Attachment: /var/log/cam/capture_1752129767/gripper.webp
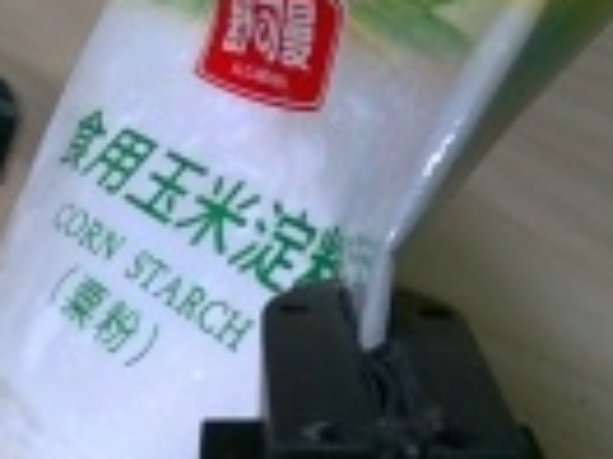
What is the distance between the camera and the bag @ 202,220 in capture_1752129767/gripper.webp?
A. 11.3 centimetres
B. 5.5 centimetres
A. 11.3 centimetres
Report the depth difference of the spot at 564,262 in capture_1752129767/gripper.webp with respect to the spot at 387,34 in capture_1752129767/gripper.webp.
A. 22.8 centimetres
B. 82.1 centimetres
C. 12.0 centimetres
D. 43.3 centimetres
C. 12.0 centimetres
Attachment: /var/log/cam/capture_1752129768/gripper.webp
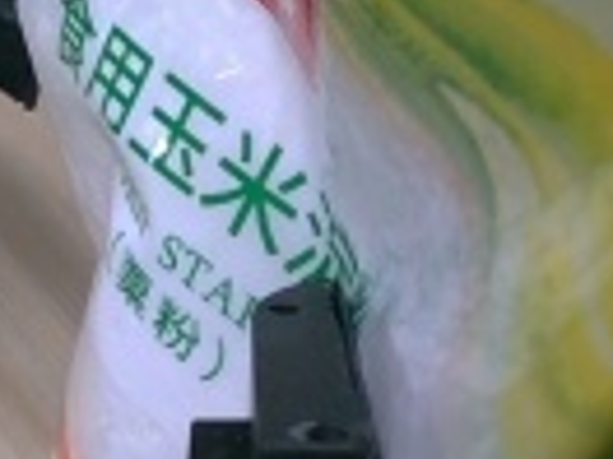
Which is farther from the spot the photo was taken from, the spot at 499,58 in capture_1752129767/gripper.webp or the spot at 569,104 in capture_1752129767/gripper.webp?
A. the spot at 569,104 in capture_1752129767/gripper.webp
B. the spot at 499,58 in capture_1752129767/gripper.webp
A. the spot at 569,104 in capture_1752129767/gripper.webp
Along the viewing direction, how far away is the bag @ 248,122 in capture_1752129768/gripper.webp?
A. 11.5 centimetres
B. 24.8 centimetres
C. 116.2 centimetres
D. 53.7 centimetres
A. 11.5 centimetres
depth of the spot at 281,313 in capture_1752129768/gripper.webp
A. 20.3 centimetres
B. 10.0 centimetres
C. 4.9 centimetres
B. 10.0 centimetres
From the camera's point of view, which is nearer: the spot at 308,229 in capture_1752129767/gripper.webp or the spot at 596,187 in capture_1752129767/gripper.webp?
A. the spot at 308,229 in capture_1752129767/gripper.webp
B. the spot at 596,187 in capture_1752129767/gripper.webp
A. the spot at 308,229 in capture_1752129767/gripper.webp
